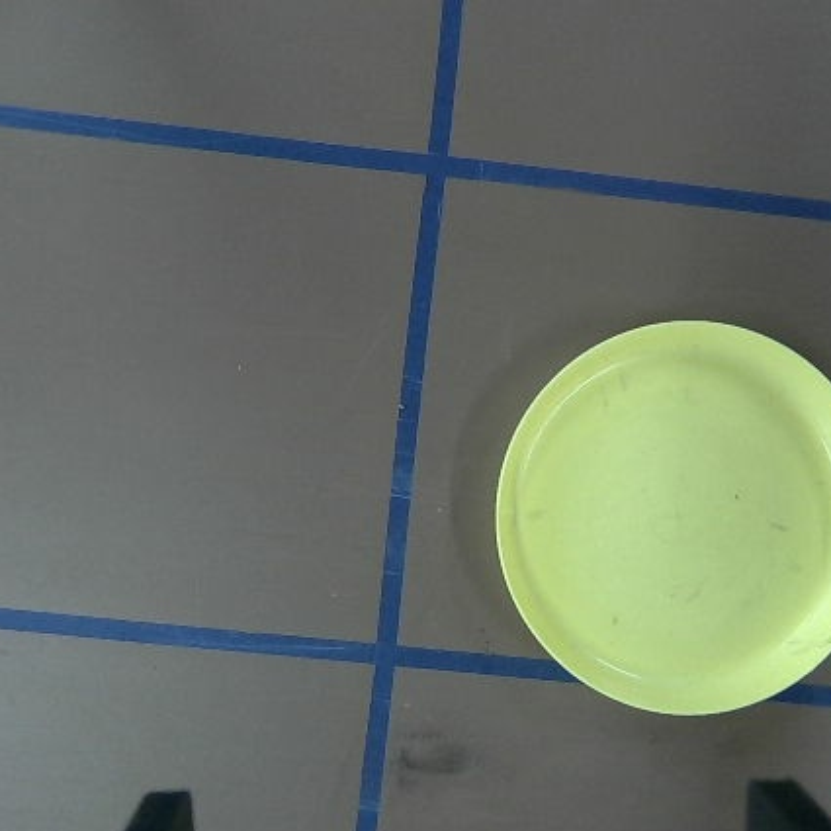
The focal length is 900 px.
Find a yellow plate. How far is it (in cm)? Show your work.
Pixel: (689, 499)
Opposite edges: (689, 321), (689, 712)
Span in the image = 712 - 321 = 391 px
True span ≈ 18.4 cm
Distance from the camera = focal length * true span / span in the image = 900 * 18.4 / 391 = 42.4 cm
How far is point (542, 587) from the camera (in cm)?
43.1
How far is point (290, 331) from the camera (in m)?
0.431
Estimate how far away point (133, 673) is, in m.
0.429
